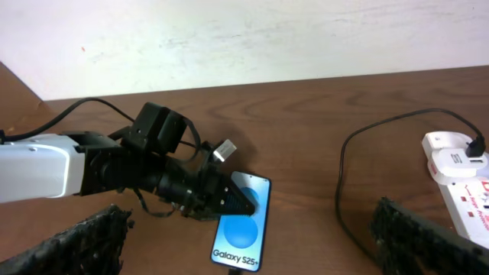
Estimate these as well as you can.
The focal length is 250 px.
how far the small black plug at pixel column 476, row 149 from gripper fingers
Round it.
About 40 cm from the small black plug at pixel column 476, row 149.

how far the phone from gripper fingers
Round it.
About 33 cm from the phone.

